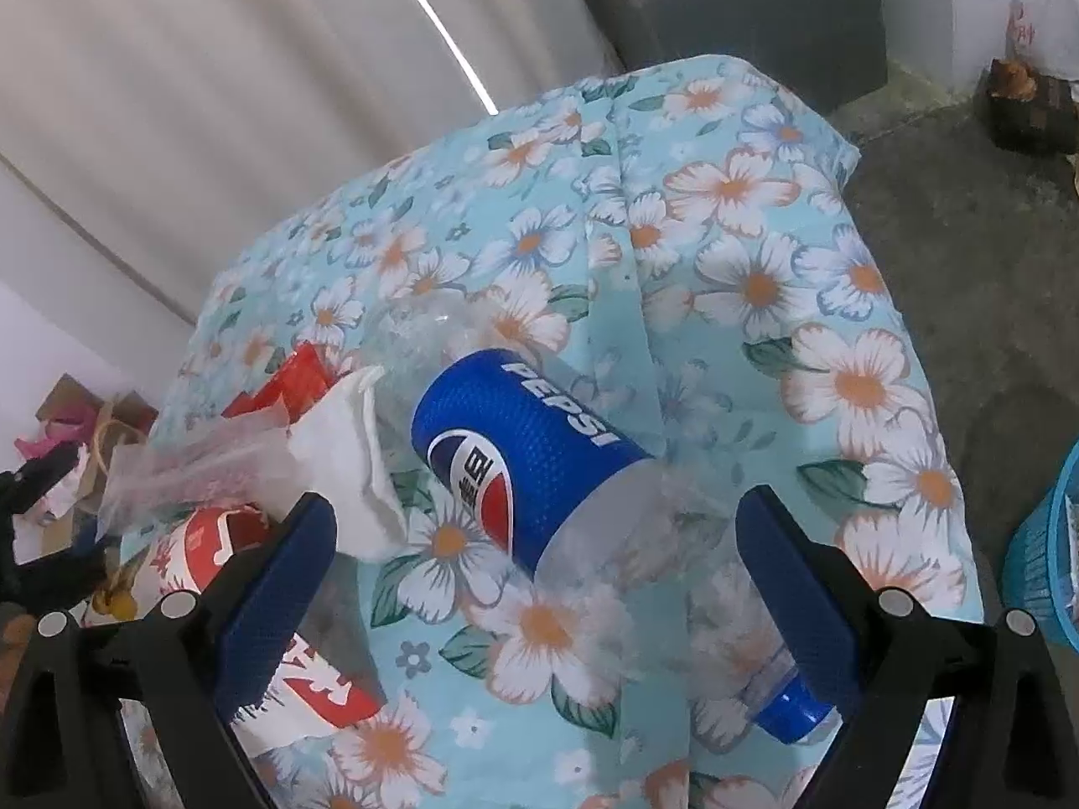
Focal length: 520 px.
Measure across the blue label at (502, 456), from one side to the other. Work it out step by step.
Physical span ≈ 5.4 cm
Edge pixels: (459, 501), (566, 392)
Span in the image = √((566 − 459)² + (501 − 392)²) = 153 px
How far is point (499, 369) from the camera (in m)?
0.19
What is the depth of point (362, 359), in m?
0.31
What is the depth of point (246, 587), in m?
0.07
